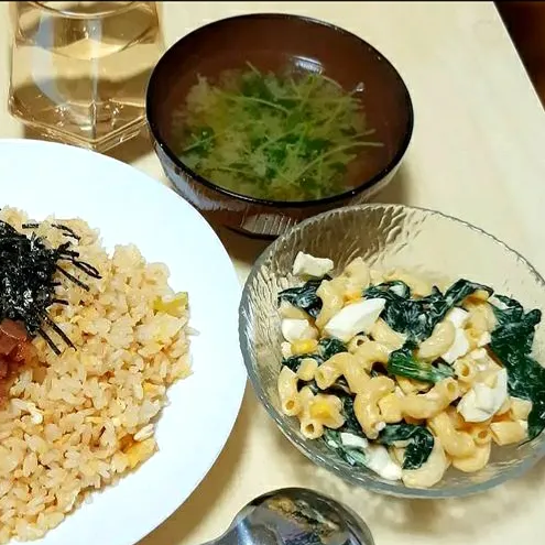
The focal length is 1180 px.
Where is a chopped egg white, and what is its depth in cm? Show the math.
Position in the image: (355, 318)
Edges: (326, 334), (385, 301)
Size in the image = sqrt((385 - 326)^2 + (334 - 301)^2) = 68 px
True size ≈ 2.8 cm
Distance = focal length * true size / size in the image = 1180 * 2.8 / 68 = 48.6 cm
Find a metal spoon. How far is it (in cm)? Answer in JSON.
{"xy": [290, 543], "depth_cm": 47.8}
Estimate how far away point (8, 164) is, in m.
0.573
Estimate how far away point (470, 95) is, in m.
0.652
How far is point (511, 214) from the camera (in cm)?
59.3
